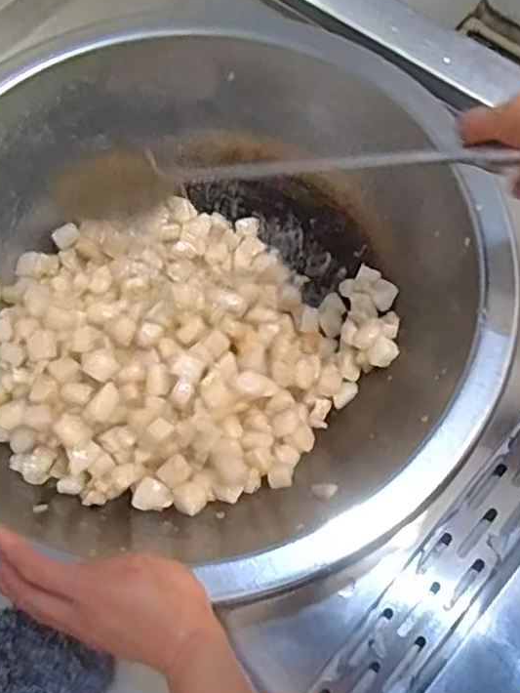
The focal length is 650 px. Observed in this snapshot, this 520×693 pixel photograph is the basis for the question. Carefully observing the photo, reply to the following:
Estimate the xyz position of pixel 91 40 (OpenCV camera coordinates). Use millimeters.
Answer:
(-175, -314, 703)

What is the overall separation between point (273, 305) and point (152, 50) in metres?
0.29

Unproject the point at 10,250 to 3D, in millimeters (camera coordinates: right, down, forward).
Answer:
(-266, -99, 702)

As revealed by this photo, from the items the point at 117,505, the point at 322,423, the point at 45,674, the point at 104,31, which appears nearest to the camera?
the point at 45,674

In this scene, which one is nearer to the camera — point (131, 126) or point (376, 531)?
point (376, 531)

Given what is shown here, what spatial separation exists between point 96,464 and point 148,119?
1.267 ft

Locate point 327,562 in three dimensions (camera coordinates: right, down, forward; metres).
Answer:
(0.049, 0.160, 0.465)

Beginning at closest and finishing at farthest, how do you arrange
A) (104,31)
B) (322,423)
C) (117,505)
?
(117,505) → (322,423) → (104,31)

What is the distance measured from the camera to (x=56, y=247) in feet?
2.39

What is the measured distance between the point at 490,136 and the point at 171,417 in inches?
13.90

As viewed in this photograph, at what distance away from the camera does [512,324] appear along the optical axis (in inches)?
21.43

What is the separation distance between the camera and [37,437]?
1.915 feet

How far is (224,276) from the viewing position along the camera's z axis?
2.418 ft

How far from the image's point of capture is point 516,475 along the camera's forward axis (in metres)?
0.56

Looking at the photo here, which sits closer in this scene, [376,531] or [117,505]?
[376,531]

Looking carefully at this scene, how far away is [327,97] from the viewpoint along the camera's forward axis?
27.29 inches

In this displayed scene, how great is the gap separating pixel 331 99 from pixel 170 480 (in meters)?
0.42

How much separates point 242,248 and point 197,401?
227 mm

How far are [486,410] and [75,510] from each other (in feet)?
1.17

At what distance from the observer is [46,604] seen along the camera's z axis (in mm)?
430

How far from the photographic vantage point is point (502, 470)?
56.0 cm

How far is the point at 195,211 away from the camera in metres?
0.76

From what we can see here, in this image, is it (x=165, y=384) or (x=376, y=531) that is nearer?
(x=376, y=531)
